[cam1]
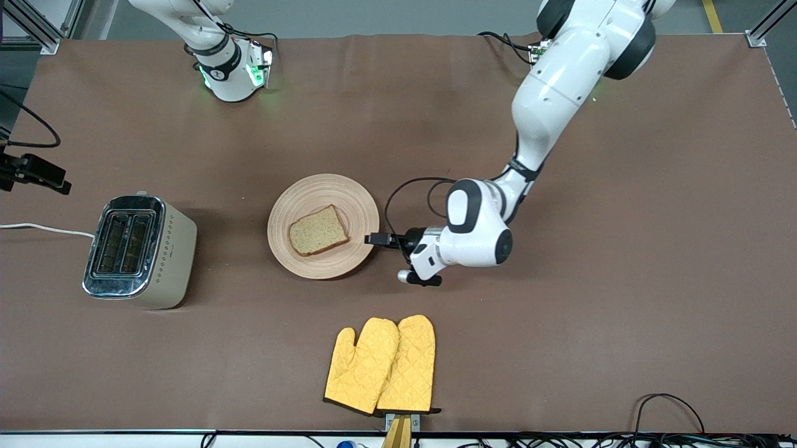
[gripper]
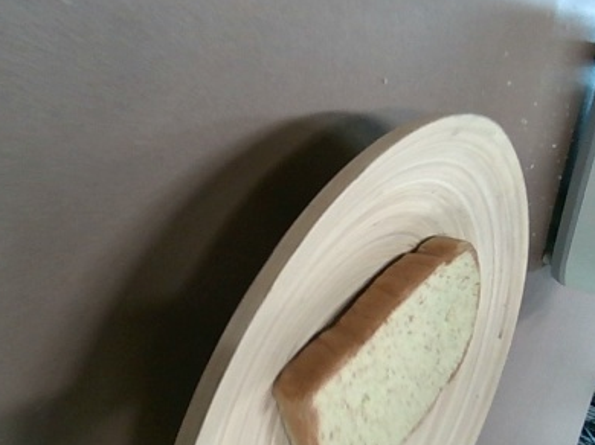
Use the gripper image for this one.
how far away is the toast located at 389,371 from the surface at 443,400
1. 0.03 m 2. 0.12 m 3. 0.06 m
2. 0.12 m
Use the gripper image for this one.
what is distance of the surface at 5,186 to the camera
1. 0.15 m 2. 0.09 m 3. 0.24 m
1. 0.15 m
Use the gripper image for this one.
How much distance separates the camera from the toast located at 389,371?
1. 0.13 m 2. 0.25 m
2. 0.25 m
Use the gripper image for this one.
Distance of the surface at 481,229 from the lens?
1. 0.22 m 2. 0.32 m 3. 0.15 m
2. 0.32 m
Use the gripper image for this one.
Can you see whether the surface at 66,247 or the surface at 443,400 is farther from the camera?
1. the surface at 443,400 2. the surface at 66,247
1. the surface at 443,400
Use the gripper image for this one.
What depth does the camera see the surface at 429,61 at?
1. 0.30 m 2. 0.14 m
1. 0.30 m
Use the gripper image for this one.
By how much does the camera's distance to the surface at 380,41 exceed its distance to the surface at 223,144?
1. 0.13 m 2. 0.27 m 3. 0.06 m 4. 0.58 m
3. 0.06 m
